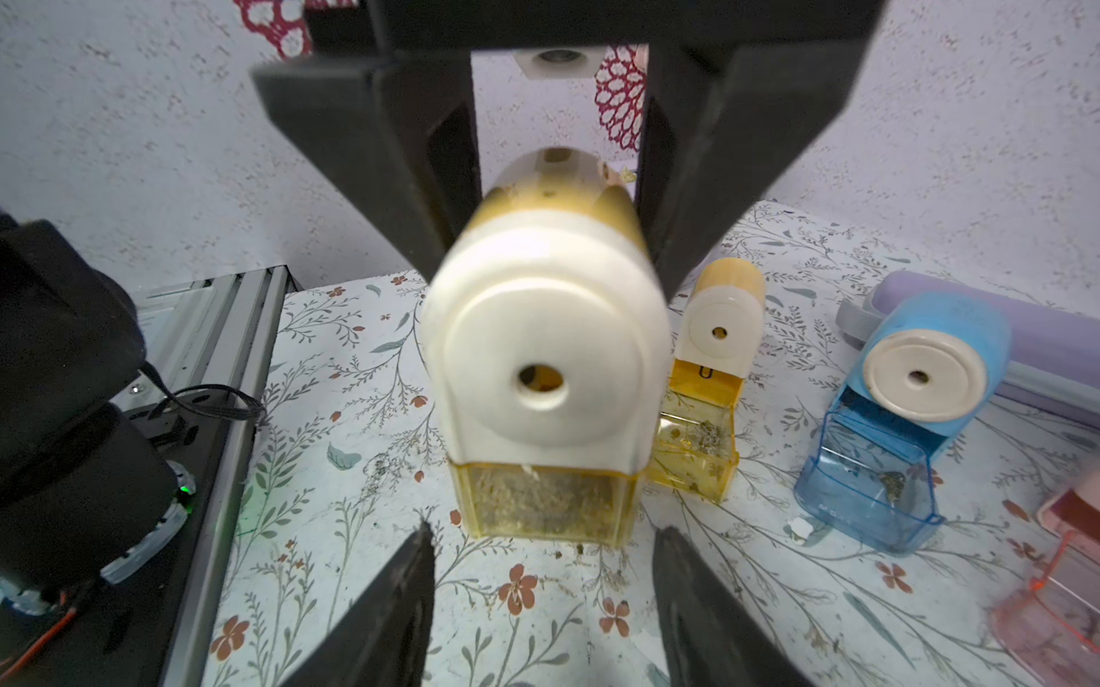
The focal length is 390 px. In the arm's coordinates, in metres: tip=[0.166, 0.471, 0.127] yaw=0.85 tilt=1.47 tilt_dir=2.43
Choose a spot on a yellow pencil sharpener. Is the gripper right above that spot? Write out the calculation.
Yellow pencil sharpener: pixel (545, 332)
Going straight down, the gripper lands at: (547, 556)
Gap right in the picture ≈ 0.002 m
Gap up in the picture ≈ -0.001 m
Picture right, in the arm's axes = (cos(yaw), sin(yaw)) = (cos(0.85), sin(0.85)) = (0.660, 0.751)
Picture up, in the arm's axes = (-sin(yaw), cos(yaw)) = (-0.751, 0.660)
Move = gap right · picture right + gap up · picture up = 0.002 · (0.660, 0.751) + (-0.001) · (-0.751, 0.660) = (0.002, 0.001) m
Target = tip + move = (0.166, 0.471) + (0.002, 0.001) = (0.168, 0.472) m
Length of the move = √(0.002² + 0.001²) = 0.002 m
Lined up (within 0.02 m)? 0.002 < 0.02, so yes
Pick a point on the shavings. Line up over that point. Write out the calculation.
Shavings: pixel (523, 493)
Going straight down, the gripper lands at: (547, 556)
Gap right in the picture ≈ -0.005 m
Gap up in the picture ≈ 0.005 m
Picture right, in the arm's axes = (cos(yaw), sin(yaw)) = (cos(0.85), sin(0.85)) = (0.660, 0.751)
Picture up, in the arm's axes = (-sin(yaw), cos(yaw)) = (-0.751, 0.660)
Move = gap right · picture right + gap up · picture up = -0.005 · (0.660, 0.751) + 0.005 · (-0.751, 0.660) = (-0.007, 0.000) m
Target = tip + move = (0.166, 0.471) + (-0.007, 0.000) = (0.159, 0.471) m
Length of the move = √((-0.007)² + 0.000²) = 0.007 m
Already lined up (within 0.02 m)? 0.007 < 0.02, so yes
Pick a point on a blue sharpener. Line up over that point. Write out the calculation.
Blue sharpener: pixel (929, 363)
Going straight down, the gripper lands at: (547, 556)
Gap right in the picture ≈ 0.200 m
Gap up in the picture ≈ 0.113 m
Picture right, in the arm's axes = (cos(yaw), sin(yaw)) = (cos(0.85), sin(0.85)) = (0.660, 0.751)
Picture up, in the arm's axes = (-sin(yaw), cos(yaw)) = (-0.751, 0.660)
Move = gap right · picture right + gap up · picture up = 0.200 · (0.660, 0.751) + 0.113 · (-0.751, 0.660) = (0.047, 0.225) m
Target = tip + move = (0.166, 0.471) + (0.047, 0.225) = (0.213, 0.696) m
Length of the move = √(0.047² + 0.225²) = 0.230 m
Already lined up (within 0.02 m)? 0.230 ≥ 0.02, so no
